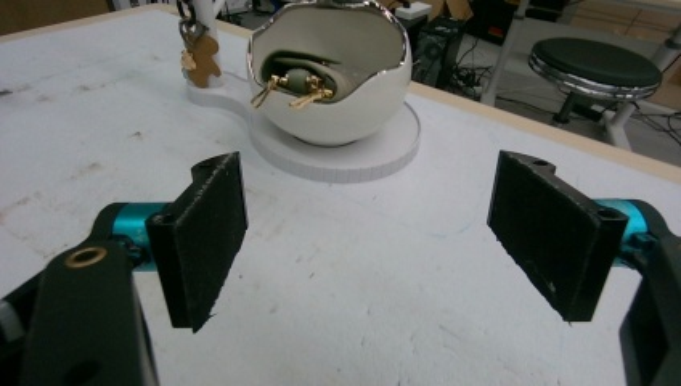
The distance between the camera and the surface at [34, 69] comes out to 39.8 cm.
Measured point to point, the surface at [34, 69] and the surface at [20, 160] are 18.5 cm apart.
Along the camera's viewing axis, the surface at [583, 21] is 216.3 cm out.
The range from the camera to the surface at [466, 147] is 34.5 cm.
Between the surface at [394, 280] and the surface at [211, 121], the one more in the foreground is the surface at [394, 280].
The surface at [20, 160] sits 28.3 cm from the camera.
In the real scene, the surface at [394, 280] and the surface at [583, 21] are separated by 269.1 cm, point to point.
